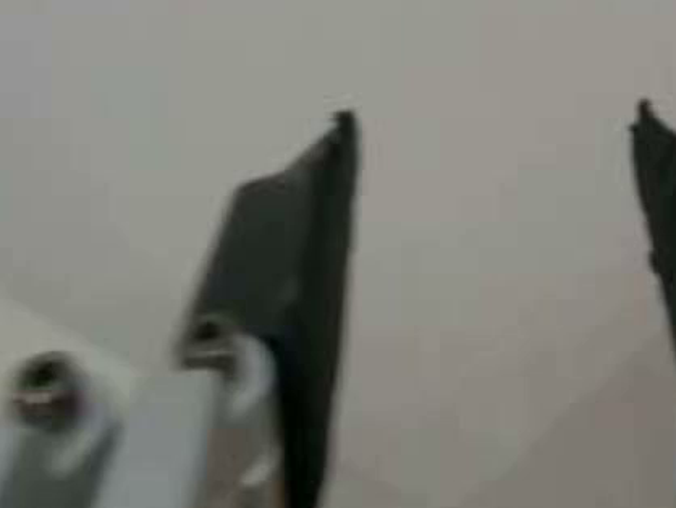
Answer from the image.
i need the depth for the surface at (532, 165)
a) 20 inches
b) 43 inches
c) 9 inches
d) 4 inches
a

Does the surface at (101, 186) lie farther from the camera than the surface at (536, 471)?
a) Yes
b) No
a

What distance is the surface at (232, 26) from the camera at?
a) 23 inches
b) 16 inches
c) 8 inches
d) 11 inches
a

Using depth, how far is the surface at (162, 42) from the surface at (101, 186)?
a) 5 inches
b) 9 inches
a

